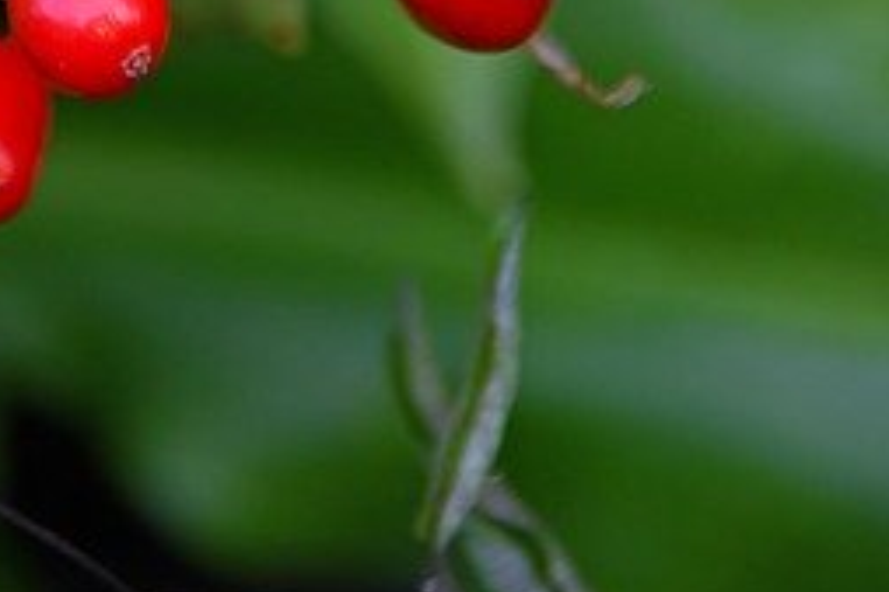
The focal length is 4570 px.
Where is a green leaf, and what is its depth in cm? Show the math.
Pixel: (477, 408)
Endpoints: (439, 555), (519, 215)
Size in the image = √((519 − 439)² + (555 − 215)²) = 349 px
True size ≈ 1.9 cm
Depth = focal length × true size ÷ size in the image = 4570 × 1.9 ÷ 349 = 24.9 cm
